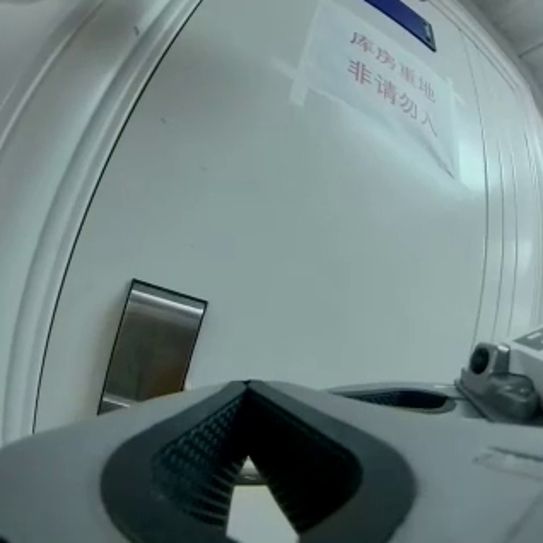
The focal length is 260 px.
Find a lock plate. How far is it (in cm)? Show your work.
Location: (151, 347)
Endpoints: (112, 345), (188, 366)
Size in the image = sqrt((188 - 112)^2 + (366 - 345)^2) = 79 px
Actual size: about 6.8 cm
Depth = focal length * actual size / size in the image = 260 * 6.8 / 79 = 22.4 cm
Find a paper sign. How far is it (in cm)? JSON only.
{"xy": [386, 82], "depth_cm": 30.9}
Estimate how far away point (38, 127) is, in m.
0.178
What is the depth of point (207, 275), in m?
0.229
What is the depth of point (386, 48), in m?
0.321
